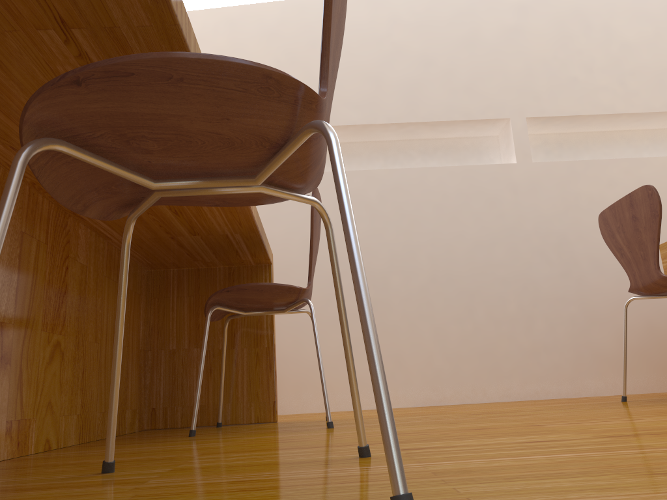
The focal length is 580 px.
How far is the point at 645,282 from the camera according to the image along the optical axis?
1.96m

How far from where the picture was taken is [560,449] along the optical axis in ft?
2.54

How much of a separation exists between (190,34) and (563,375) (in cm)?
254

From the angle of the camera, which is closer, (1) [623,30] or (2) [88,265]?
(2) [88,265]

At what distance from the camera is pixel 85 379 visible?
1494 mm

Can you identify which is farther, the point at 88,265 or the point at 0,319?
the point at 88,265

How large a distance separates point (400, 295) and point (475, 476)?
229 centimetres

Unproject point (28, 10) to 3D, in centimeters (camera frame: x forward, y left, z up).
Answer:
(70, 37, 29)

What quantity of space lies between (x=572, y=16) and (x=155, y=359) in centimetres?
289

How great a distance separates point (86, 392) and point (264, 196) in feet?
3.30

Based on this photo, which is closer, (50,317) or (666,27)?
(50,317)

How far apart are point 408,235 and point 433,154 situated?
61 cm

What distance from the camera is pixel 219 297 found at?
1636 millimetres

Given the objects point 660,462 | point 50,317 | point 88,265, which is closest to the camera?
point 660,462

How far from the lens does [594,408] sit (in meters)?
1.73

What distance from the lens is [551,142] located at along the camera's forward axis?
3.32 meters

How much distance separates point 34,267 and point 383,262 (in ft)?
6.18

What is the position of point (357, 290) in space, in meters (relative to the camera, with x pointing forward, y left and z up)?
(0.49, -0.02, -0.03)

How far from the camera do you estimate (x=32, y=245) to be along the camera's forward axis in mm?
1247

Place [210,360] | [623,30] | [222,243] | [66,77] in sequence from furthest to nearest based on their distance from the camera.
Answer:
1. [623,30]
2. [210,360]
3. [222,243]
4. [66,77]

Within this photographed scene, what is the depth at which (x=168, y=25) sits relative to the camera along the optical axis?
0.74 metres

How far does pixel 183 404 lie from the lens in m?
1.98

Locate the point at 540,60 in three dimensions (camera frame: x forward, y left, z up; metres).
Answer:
(3.19, -1.14, 1.05)
